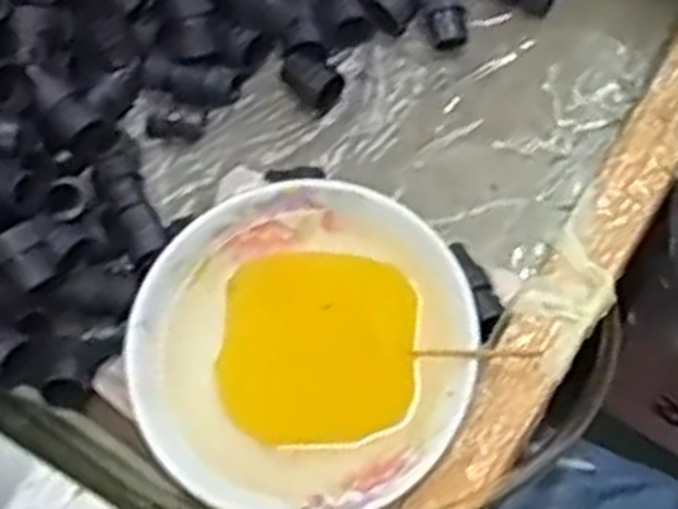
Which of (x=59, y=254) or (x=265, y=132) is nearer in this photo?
(x=59, y=254)

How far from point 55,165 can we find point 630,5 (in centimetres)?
26.3

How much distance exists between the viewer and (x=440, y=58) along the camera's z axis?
51.0 centimetres

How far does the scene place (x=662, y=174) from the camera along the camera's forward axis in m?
0.458

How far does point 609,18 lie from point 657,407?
1.884 ft

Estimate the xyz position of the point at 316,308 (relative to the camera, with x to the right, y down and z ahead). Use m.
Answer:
(-0.009, 0.022, 0.450)

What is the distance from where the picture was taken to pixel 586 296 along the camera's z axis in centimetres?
44.5

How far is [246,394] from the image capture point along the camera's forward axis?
446 mm

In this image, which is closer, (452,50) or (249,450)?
(249,450)

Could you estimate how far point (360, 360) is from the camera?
1.475 feet

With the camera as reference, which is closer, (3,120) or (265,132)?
(3,120)

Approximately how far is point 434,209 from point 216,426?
131 mm

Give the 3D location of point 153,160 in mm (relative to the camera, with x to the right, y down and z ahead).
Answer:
(-82, -42, 506)

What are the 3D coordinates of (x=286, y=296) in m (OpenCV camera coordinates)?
(-0.021, 0.017, 0.450)

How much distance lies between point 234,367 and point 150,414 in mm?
36

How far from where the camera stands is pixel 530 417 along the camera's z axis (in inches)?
16.99

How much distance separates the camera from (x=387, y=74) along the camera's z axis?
0.509m

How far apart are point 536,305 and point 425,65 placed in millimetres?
130

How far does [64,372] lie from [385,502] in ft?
0.438

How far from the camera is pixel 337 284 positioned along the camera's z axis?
45.1cm

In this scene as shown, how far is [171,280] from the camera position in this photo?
0.458 metres
